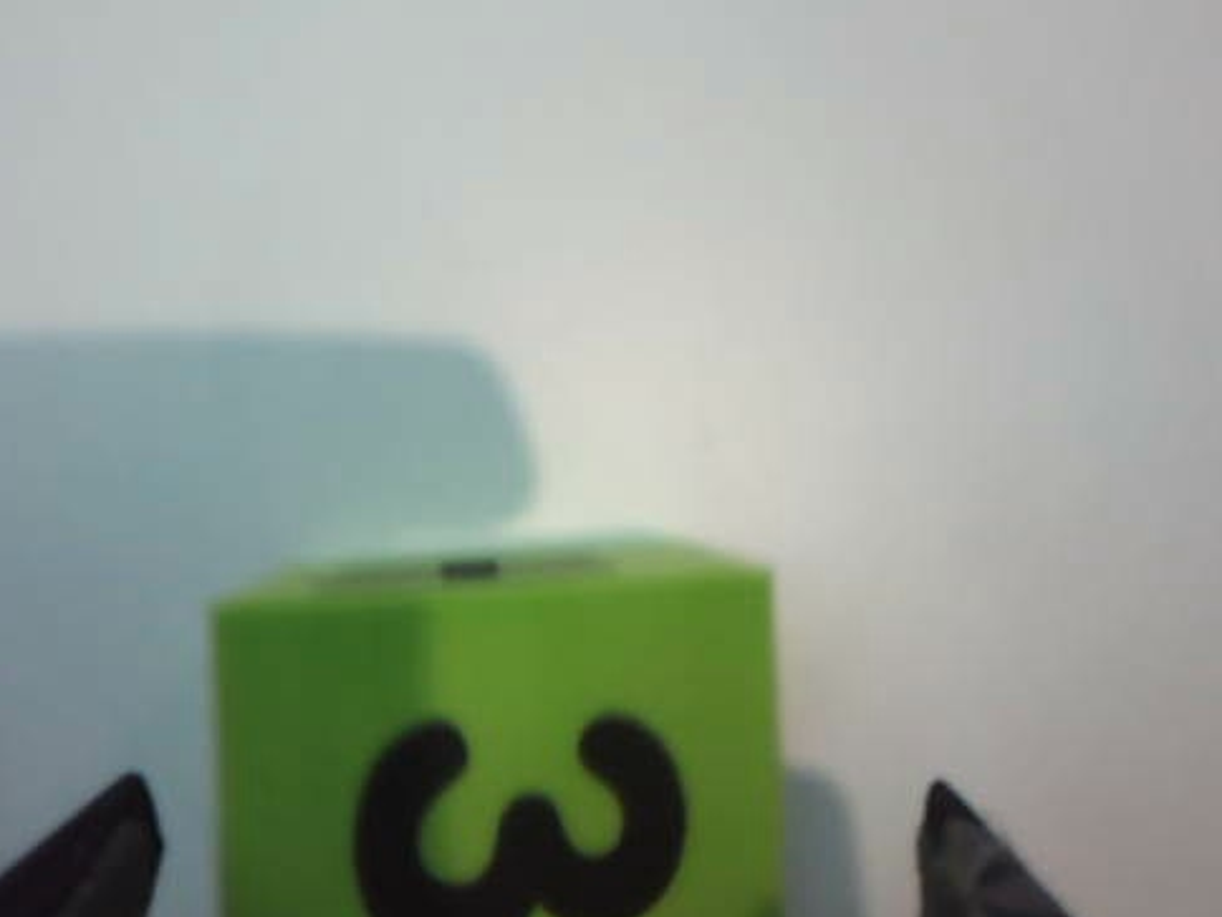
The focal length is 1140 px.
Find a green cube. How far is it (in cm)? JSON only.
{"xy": [508, 759], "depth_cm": 10.3}
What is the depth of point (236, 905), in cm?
9.9
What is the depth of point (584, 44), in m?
0.157
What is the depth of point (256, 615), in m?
0.101
